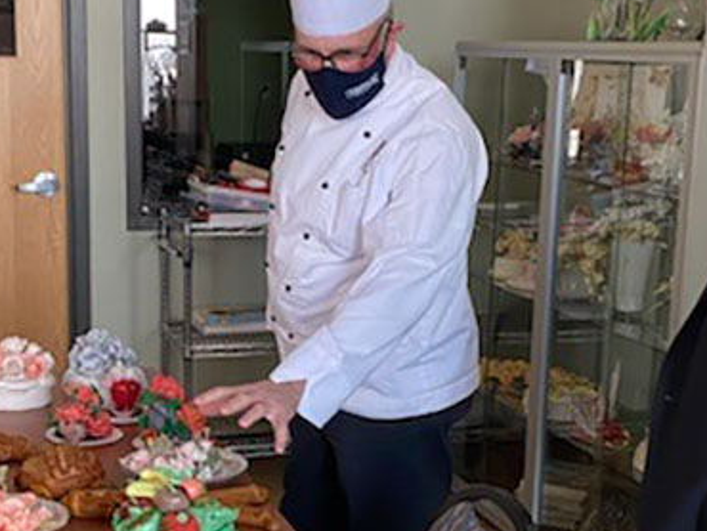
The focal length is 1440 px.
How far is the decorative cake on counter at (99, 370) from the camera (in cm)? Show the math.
Edge pixels: (68, 351), (142, 395)
True span ≈ 15.9 cm
Span in pixels = sqrt((142 - 68)^2 + (395 - 351)^2) = 86 px
Depth = focal length * true span / span in pixels = 1440 * 15.9 / 86 = 266.2 cm
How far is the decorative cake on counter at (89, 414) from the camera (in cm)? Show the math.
Edge pixels: (47, 433), (122, 433)
True span ≈ 12.9 cm
Span in pixels = 122 - 47 = 75 px
Depth = focal length * true span / span in pixels = 1440 * 12.9 / 75 = 247.7 cm
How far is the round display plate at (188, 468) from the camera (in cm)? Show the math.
Edge pixels: (120, 466), (248, 466)
True span ≈ 20.0 cm
Span in pixels = 248 - 120 = 128 px
Depth = focal length * true span / span in pixels = 1440 * 20.0 / 128 = 225.0 cm
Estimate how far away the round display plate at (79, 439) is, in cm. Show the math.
Edge pixels: (44, 436), (122, 438)
True span ≈ 13.5 cm
Span in pixels = sqrt((122 - 44)^2 + (438 - 436)^2) = 78 px
Depth = focal length * true span / span in pixels = 1440 * 13.5 / 78 = 249.2 cm
